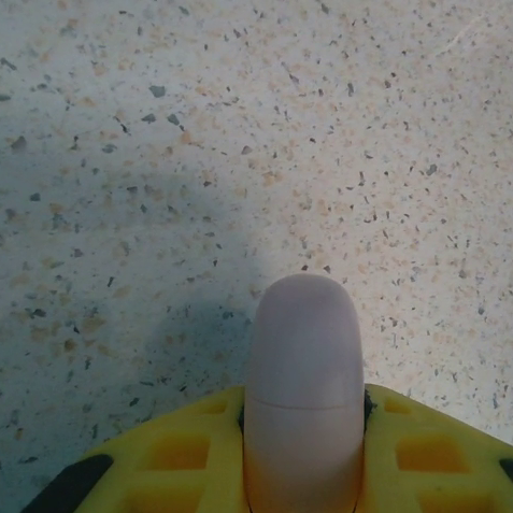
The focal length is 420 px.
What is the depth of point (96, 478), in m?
0.062
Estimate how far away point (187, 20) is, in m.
0.126
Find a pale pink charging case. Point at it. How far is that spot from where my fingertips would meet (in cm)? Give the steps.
Where the fingertips would meet: at (303, 411), depth ≈ 9.3 cm
Pale pink charging case: at (304, 376), depth ≈ 6.6 cm
Ahead = object depth - fingertip depth = 6.6 - 9.3 = -2.7 cm
Right of the fingertips ≈ 0.0 cm
Down from the fingertips ≈ -1.5 cm
Straight-line distance = √(ahead² + right² + down²) = √((-2.7)² + 0.0² + (-1.5)²) = 3.1 cm
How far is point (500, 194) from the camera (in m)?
0.192
